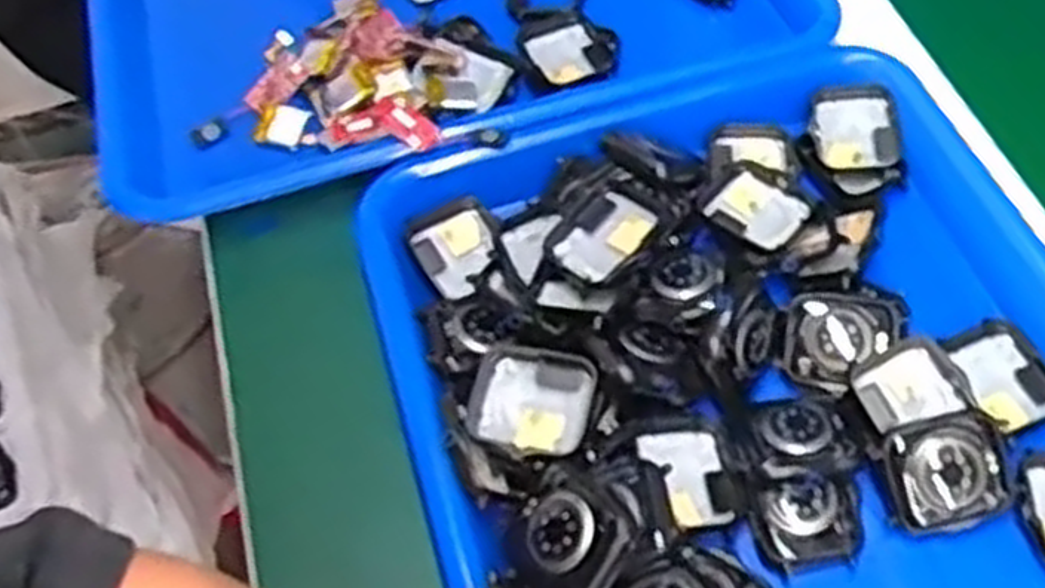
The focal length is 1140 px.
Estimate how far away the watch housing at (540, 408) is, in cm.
40.8
